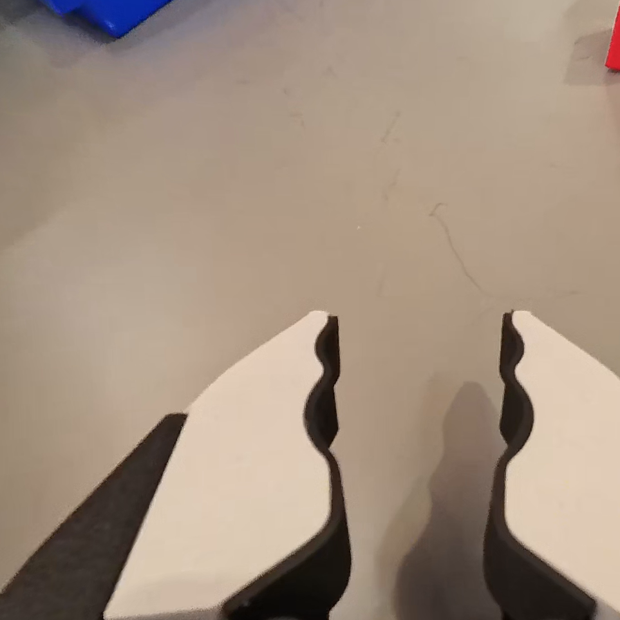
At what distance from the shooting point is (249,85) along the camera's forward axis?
304mm

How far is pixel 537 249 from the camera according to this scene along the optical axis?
0.18 m

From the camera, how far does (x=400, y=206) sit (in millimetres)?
221

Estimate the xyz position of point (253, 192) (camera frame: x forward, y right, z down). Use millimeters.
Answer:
(258, -21, -52)

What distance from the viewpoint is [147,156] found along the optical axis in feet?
0.99

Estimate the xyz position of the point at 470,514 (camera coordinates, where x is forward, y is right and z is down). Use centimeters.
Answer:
(14.6, 5.0, 6.3)

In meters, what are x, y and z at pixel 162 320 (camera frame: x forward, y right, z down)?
(0.237, -0.057, 0.006)

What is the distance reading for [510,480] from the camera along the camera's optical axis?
7.2cm

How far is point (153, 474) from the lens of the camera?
85 millimetres

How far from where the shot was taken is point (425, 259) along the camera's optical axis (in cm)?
20.2

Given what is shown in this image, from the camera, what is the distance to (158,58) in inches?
13.76

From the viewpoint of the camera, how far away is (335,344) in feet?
0.40
